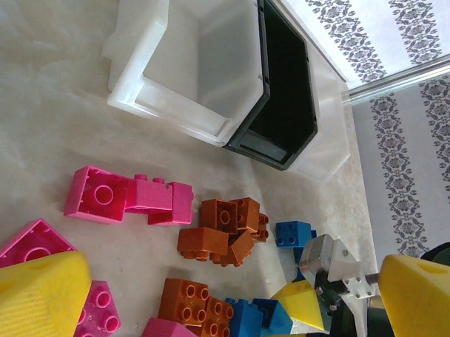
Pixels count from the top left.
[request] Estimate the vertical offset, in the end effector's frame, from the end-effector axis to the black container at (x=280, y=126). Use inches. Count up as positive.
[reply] -2.2
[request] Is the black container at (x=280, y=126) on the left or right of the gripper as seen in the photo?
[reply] right
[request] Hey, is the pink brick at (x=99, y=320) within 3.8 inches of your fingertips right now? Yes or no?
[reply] No
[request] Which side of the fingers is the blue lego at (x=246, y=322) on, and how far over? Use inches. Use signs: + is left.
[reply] -0.4
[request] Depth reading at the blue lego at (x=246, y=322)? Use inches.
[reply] 10.1
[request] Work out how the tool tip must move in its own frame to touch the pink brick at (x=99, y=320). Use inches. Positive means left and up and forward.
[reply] [3.2, -3.5, 1.7]
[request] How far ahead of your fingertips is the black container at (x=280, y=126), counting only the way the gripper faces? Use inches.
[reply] 11.8
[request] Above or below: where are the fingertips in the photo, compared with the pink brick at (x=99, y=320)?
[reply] Above
